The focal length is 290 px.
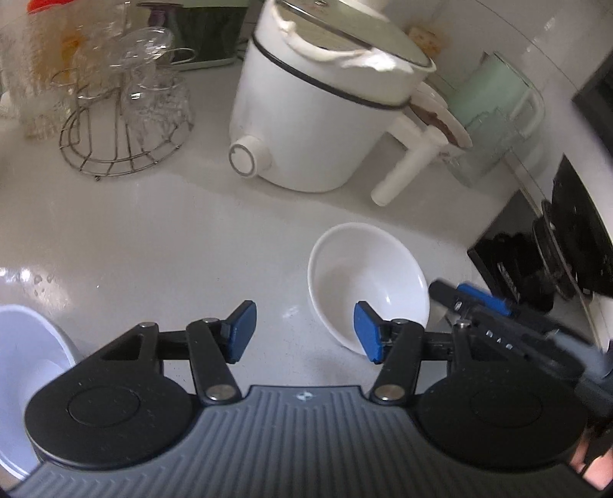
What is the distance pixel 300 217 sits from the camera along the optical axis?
300 millimetres

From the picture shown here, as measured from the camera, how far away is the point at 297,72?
0.195 metres

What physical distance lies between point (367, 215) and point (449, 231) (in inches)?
6.02

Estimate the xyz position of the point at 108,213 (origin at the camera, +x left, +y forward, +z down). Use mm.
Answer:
(184, 223, -27)

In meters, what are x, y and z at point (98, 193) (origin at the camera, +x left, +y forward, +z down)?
(0.204, 0.226, -0.048)

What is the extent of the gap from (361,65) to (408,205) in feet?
0.801

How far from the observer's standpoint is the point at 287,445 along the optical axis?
0.044 meters

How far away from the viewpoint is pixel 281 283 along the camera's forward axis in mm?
255

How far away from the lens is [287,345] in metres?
0.229

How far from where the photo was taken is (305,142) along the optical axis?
250mm

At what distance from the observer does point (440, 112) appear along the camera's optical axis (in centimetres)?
47.8

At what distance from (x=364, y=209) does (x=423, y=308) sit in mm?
148

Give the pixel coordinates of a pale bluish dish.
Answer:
(23, 368)

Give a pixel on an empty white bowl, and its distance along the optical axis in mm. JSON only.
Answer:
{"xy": [368, 280], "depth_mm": 282}

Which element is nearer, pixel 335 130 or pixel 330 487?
pixel 330 487

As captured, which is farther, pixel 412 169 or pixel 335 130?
pixel 412 169

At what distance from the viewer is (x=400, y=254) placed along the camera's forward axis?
0.266 m

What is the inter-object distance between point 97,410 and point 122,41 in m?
0.258

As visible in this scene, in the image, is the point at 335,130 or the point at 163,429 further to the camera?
the point at 335,130
